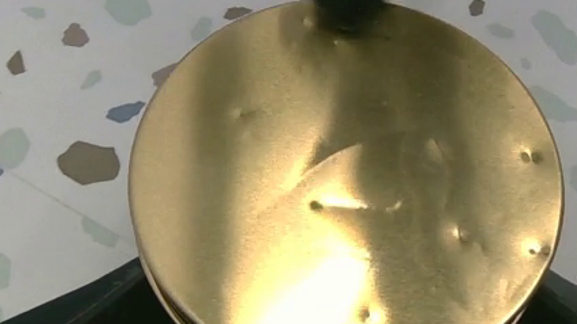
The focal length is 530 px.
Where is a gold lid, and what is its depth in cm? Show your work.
Pixel: (348, 197)
Edges: (130, 196), (561, 196)
Size in the image = 561 - 130 = 431 px
Physical size: about 7.8 cm
Depth = focal length * physical size / size in the image = 530 * 7.8 / 431 = 9.6 cm
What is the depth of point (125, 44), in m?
0.18
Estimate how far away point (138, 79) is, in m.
0.18
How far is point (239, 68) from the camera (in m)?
0.11
